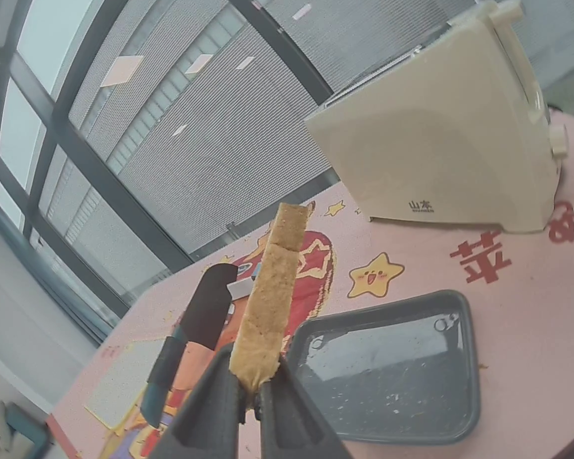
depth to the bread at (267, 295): 82 mm
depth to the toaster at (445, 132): 177 mm
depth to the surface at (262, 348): 72 mm
